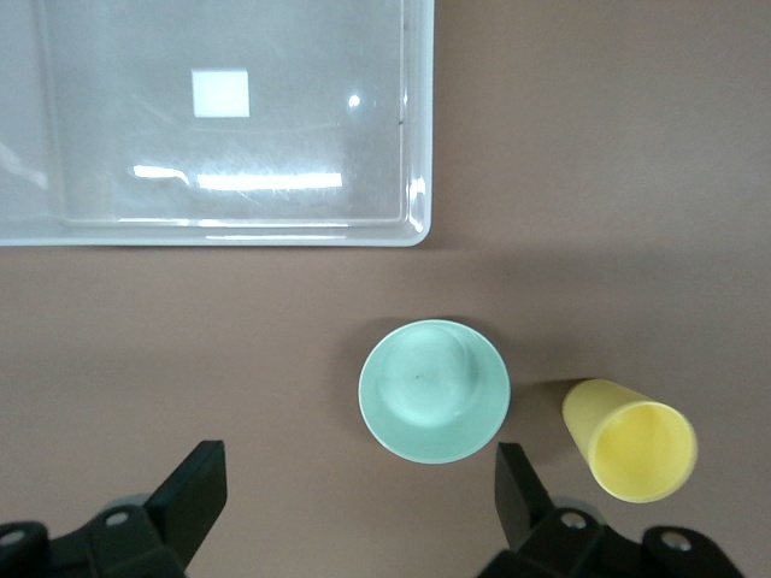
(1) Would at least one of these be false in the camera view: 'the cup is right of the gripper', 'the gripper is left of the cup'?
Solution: no
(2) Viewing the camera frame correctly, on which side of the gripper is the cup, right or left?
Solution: right
